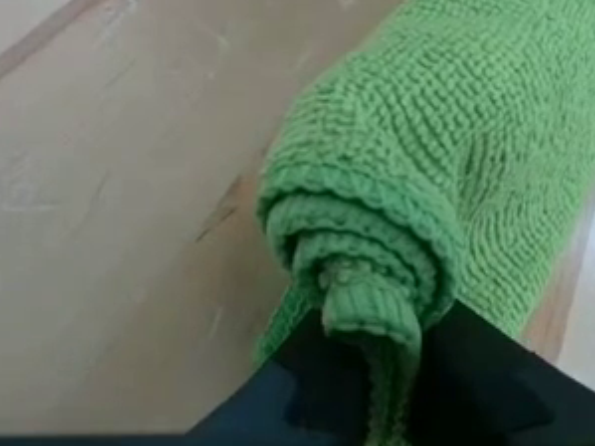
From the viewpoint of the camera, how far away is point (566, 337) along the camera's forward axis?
0.16m

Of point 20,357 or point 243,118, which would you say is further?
point 243,118

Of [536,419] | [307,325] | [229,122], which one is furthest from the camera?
[229,122]

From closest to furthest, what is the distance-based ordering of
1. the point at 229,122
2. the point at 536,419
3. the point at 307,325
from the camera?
1. the point at 536,419
2. the point at 307,325
3. the point at 229,122

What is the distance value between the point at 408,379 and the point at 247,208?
0.169 ft

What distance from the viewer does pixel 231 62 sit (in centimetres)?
13.0

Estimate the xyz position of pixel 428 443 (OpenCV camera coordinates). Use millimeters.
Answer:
(17, 28, 82)

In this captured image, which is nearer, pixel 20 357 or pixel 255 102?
pixel 20 357

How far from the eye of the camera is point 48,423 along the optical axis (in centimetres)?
9.3

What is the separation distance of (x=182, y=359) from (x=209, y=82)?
0.05 metres

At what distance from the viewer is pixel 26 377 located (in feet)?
0.31

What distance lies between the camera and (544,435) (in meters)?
0.06

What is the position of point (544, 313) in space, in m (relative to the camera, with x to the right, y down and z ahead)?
(0.063, 0.023, 0.162)

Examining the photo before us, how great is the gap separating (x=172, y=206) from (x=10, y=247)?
27 millimetres

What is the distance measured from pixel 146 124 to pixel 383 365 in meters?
0.06

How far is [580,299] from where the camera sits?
171mm

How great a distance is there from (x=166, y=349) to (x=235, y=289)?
0.66 inches

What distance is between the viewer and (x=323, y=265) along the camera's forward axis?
0.289 ft

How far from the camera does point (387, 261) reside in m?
0.09

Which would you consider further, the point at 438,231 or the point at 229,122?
the point at 229,122

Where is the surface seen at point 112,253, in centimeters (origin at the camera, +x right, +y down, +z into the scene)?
(-3.0, 0.5, 10.5)

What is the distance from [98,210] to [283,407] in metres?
0.06

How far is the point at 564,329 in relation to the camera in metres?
0.16
